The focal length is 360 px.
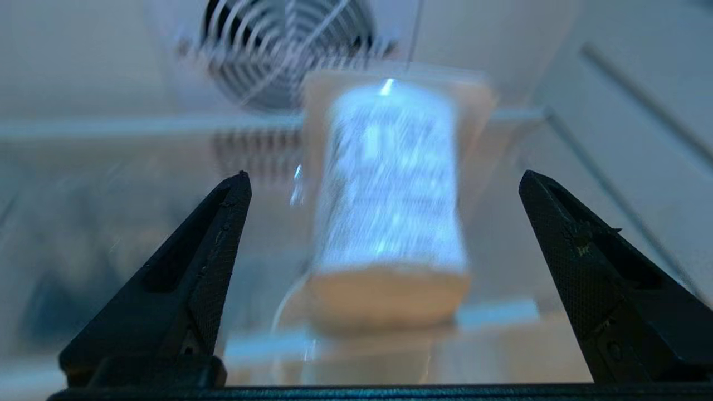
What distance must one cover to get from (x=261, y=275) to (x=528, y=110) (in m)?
0.22

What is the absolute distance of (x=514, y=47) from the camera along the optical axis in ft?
0.62

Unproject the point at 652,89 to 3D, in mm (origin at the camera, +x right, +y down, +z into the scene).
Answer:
(114, -44, 140)

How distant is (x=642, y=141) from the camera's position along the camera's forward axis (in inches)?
5.73

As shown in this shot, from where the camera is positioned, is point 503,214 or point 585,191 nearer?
point 585,191

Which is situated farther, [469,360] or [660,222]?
[469,360]

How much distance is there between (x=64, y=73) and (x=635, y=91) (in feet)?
0.84

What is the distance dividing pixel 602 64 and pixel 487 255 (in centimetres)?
15.2

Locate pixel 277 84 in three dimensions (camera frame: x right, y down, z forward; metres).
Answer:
(-0.042, -0.061, 0.188)

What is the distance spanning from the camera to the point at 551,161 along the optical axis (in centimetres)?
19.9

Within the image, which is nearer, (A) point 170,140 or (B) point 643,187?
(B) point 643,187

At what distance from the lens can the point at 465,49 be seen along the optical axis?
18.7 centimetres

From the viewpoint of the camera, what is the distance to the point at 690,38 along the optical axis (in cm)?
12.5

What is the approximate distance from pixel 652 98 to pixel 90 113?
25.9 centimetres

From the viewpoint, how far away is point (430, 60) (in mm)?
189

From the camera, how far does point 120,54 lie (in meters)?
0.17

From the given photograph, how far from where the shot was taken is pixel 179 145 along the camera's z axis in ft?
0.66

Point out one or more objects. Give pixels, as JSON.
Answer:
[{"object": "cup", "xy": [390, 206]}]
